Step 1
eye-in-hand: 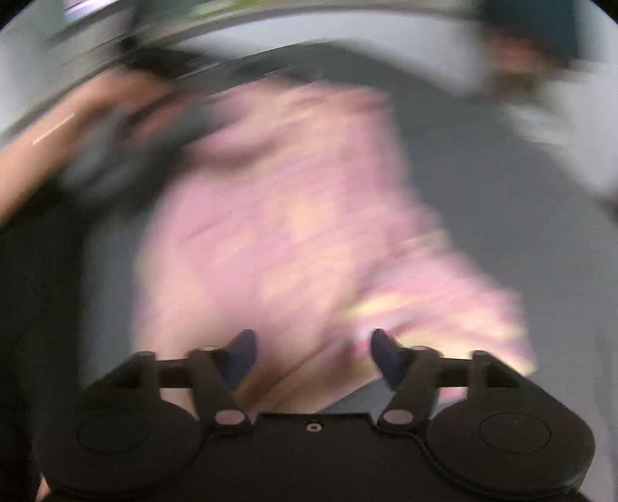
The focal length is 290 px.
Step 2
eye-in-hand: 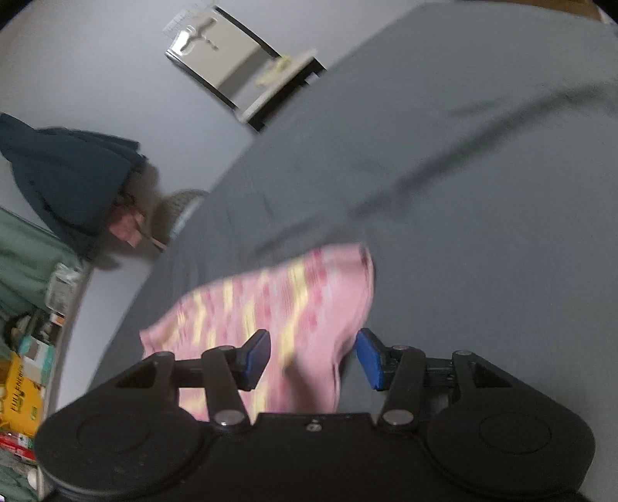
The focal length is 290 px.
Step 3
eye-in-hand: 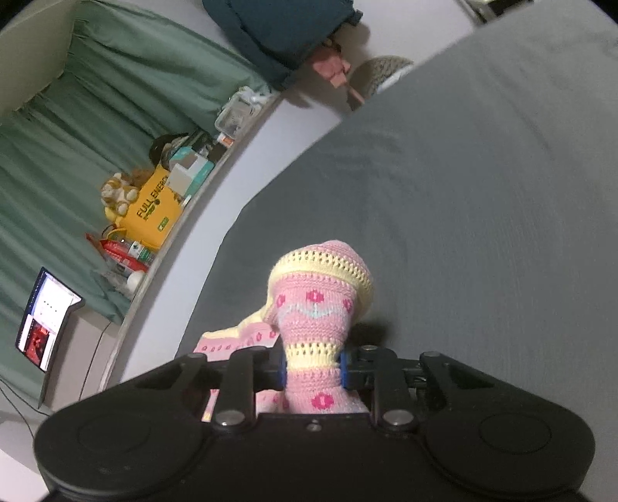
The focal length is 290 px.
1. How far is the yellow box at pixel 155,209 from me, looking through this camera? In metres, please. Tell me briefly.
About 1.006 metres.
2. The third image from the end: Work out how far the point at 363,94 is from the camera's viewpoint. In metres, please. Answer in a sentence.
It's roughly 0.406 metres from the lens.
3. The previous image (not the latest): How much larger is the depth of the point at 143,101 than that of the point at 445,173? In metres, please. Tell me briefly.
0.960 metres behind.
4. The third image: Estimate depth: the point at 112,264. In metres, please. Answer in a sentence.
The point at 112,264 sits about 0.988 metres away.
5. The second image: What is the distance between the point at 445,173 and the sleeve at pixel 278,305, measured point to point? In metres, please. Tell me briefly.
About 0.145 metres apart.
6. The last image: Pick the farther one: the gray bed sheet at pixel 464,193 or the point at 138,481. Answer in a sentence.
The gray bed sheet at pixel 464,193 is deeper.
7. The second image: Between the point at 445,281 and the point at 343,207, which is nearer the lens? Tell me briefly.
Closer: the point at 445,281
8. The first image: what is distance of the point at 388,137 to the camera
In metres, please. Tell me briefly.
Approximately 0.341 metres.
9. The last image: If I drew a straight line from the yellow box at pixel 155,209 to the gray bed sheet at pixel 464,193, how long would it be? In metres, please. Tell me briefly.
About 1.119 metres apart.
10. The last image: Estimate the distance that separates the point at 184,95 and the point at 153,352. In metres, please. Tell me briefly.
Just about 1.173 metres.
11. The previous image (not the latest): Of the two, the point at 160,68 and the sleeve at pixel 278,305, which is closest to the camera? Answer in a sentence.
The sleeve at pixel 278,305 is closest.
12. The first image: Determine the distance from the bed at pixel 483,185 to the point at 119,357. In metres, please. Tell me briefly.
Approximately 0.432 metres.
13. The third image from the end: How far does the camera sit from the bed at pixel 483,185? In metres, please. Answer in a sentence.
Its depth is about 0.297 metres.
